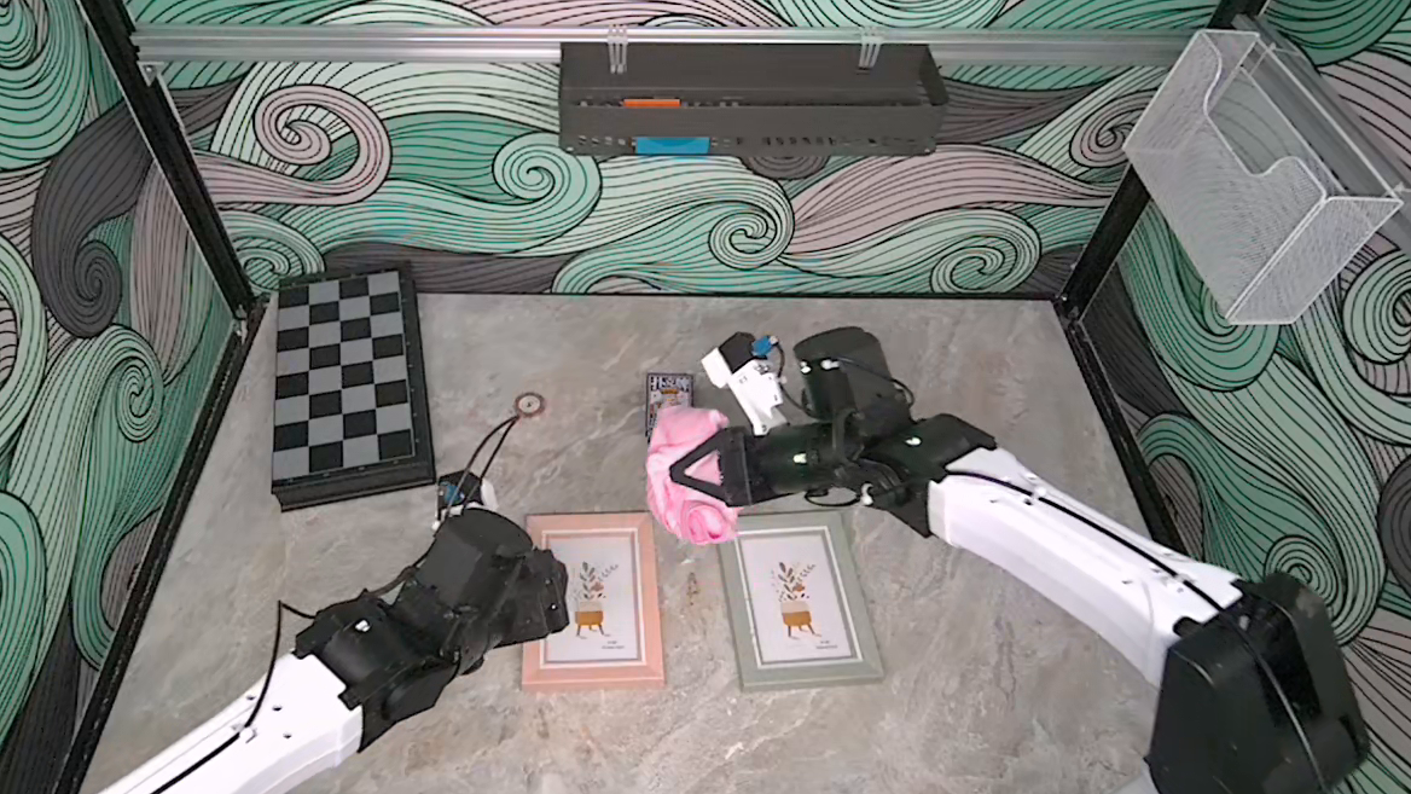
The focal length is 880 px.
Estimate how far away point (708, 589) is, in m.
0.96
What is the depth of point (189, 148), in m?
1.09
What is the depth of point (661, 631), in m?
0.91
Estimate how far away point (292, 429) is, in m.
1.05
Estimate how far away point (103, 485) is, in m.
0.96
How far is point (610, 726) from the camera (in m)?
0.86
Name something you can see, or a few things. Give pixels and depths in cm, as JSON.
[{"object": "black white chessboard", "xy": [350, 406], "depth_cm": 106.6}]
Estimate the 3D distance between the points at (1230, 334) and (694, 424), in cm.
63.8
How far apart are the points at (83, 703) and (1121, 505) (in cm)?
116.9
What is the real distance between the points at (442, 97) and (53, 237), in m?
0.44
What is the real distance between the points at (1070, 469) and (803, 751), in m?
0.49
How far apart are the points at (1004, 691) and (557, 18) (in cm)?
84.9
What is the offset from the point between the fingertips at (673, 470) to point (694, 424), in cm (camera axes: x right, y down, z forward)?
1.7, -4.4, -2.3
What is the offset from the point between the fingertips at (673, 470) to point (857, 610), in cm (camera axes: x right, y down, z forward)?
19.9, 15.9, 10.2
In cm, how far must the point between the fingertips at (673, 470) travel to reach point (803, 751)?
30.3
